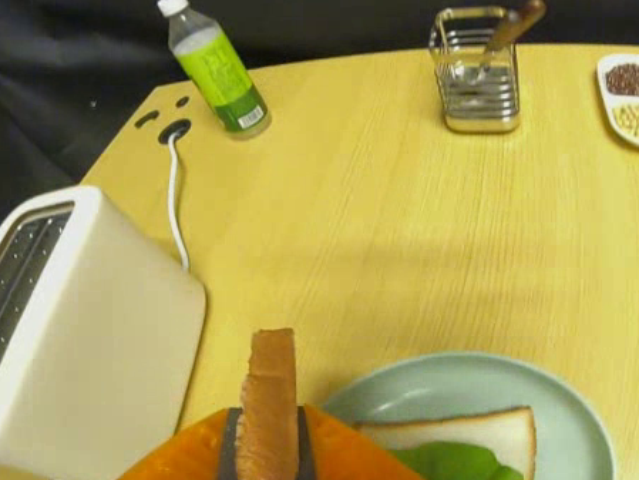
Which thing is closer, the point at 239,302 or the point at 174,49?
the point at 239,302

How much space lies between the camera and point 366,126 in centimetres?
50.1

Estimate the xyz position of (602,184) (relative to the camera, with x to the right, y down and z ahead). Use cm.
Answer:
(24.2, -5.2, 34.3)

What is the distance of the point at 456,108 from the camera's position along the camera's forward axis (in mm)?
425

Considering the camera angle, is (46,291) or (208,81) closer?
(46,291)

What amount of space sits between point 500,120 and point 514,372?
275mm

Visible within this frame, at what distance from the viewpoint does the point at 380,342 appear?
0.318 m

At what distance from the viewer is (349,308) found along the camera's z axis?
0.347m

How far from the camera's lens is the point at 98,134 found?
93.6cm

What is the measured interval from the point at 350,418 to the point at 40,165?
0.967 m

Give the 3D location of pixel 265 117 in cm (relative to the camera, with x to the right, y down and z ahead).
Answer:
(-6.4, -17.1, 55.0)

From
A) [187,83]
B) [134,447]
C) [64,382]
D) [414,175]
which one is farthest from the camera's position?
[187,83]

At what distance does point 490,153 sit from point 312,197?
0.583 ft

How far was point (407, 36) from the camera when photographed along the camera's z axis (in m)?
0.580

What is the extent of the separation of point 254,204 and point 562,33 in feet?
1.554

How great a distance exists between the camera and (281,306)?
1.210ft

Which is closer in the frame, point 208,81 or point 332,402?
point 332,402

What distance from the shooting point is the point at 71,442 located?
0.218 meters

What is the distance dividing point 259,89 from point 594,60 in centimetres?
46.2

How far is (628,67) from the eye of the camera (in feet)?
1.287

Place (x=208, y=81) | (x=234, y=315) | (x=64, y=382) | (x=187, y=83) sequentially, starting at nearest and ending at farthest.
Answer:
(x=64, y=382), (x=234, y=315), (x=208, y=81), (x=187, y=83)

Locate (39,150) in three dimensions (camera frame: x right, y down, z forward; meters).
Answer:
(-0.633, -0.234, 0.907)

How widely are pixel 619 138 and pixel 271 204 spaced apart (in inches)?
13.95
